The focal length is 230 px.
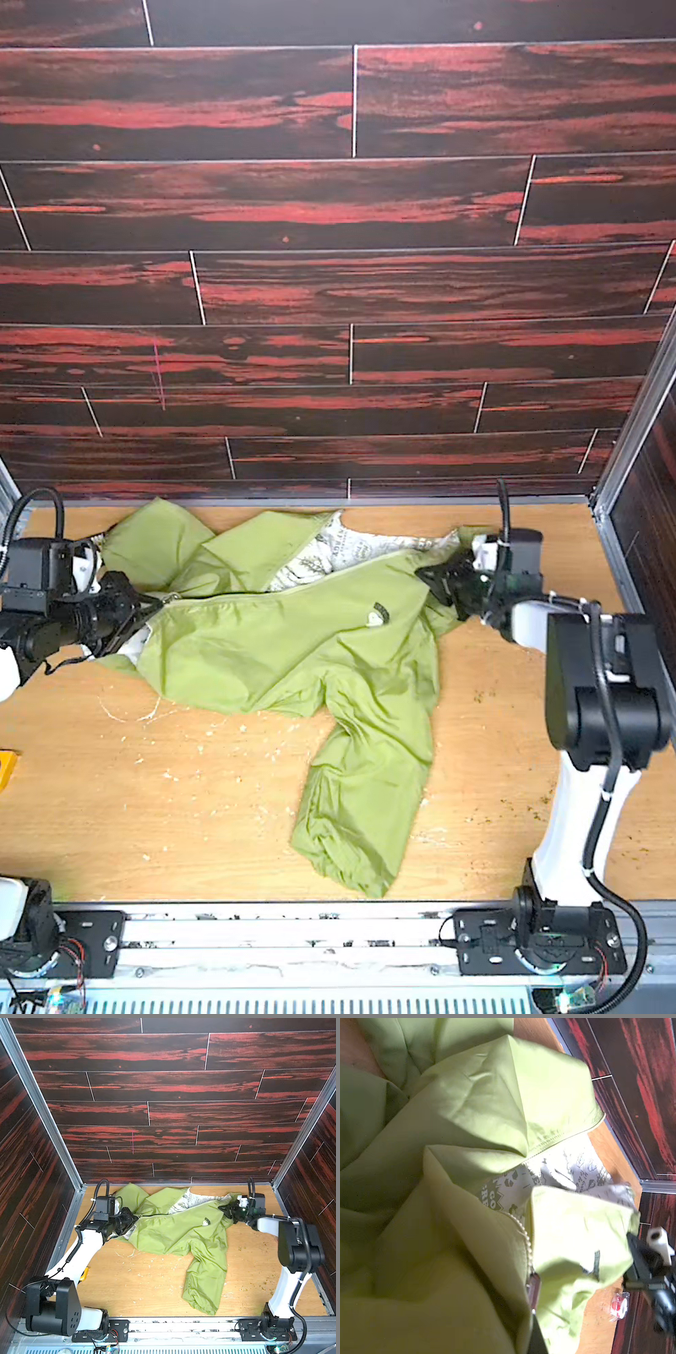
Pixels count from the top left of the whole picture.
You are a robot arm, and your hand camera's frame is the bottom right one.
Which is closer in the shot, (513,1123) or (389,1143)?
(389,1143)

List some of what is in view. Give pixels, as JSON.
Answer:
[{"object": "zipper slider", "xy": [532, 1290]}]

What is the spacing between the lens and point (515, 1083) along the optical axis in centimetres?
24.6

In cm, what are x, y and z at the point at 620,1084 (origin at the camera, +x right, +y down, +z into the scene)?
(23.3, -19.4, 47.4)

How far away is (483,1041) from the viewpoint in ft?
0.786

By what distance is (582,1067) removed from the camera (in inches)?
12.61

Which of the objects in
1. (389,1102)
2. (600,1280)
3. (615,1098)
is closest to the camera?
(389,1102)

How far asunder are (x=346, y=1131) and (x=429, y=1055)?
100 mm

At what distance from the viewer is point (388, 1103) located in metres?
0.203

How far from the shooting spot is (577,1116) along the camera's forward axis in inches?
13.56

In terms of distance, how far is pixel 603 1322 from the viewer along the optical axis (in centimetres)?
61.2

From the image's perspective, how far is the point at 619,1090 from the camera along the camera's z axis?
0.490 metres

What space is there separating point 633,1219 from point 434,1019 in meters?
0.425

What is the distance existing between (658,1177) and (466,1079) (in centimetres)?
80.0

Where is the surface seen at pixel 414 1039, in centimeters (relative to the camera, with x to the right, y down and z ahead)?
(-8.4, -12.2, 21.6)

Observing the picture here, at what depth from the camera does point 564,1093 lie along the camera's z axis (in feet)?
1.040

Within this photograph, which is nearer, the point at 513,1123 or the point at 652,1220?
the point at 513,1123

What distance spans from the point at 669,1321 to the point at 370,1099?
1.827 feet
